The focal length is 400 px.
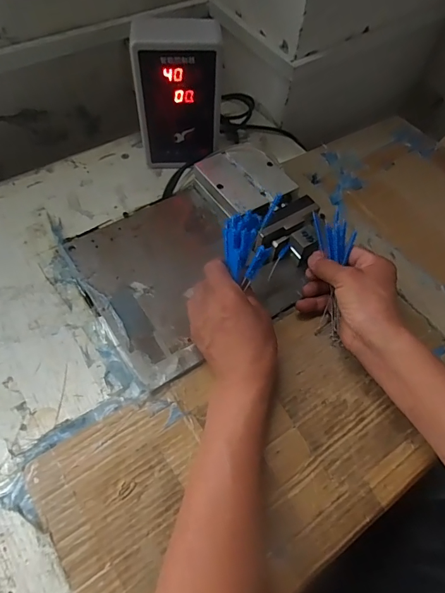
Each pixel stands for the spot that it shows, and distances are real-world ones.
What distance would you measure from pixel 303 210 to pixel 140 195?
9.17 inches

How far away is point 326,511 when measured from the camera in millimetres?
366

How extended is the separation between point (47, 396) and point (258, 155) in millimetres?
404

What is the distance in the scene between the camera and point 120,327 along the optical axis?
445mm

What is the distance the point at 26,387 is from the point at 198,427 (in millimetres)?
183

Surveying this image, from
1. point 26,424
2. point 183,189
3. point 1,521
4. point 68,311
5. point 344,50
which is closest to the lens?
point 1,521

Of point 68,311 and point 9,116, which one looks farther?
point 9,116

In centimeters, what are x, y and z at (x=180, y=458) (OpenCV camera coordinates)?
(-4.0, 15.5, 38.2)

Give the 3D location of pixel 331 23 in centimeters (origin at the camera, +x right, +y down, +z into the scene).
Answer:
(17.5, -43.9, 64.0)

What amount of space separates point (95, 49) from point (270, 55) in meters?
0.274

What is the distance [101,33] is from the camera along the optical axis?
0.612 m

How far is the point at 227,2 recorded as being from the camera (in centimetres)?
64.0

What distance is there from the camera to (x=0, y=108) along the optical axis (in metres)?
0.602

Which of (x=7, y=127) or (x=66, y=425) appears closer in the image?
(x=66, y=425)

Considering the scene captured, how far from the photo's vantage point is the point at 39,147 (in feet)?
2.212

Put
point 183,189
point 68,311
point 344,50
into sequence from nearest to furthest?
point 68,311 < point 183,189 < point 344,50

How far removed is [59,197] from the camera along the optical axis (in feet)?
1.848

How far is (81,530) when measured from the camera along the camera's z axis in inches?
13.61

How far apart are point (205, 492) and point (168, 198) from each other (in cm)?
39.2

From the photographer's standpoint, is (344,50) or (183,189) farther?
(344,50)

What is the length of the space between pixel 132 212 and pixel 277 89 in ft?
1.039

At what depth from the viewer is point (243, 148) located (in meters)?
0.559

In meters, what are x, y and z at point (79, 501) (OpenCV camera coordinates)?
(-0.128, 0.183, 0.355)
